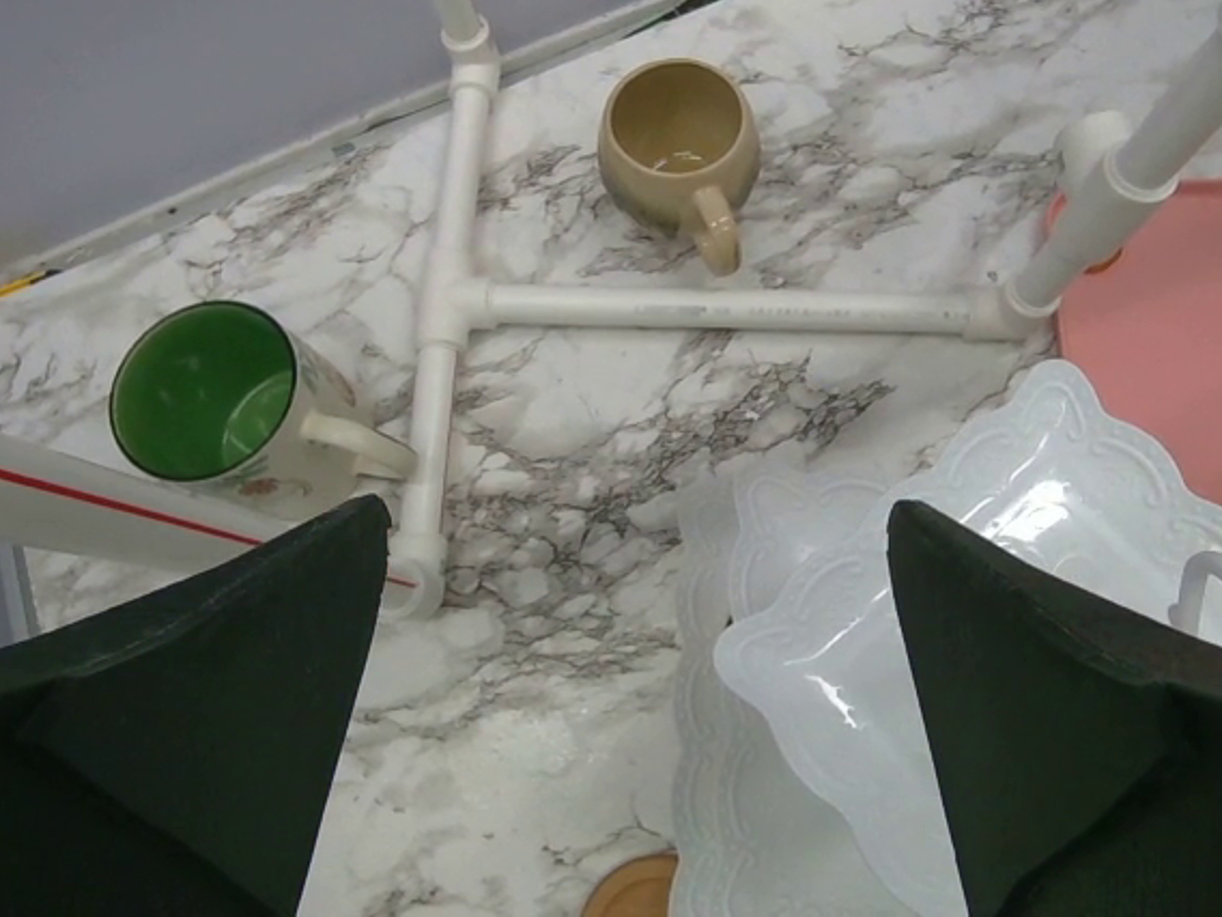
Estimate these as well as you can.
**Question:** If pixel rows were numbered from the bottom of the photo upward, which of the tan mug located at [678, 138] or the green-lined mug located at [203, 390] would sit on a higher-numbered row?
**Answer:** The tan mug

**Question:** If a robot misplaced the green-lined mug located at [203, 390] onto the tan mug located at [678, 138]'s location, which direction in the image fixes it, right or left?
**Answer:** Left

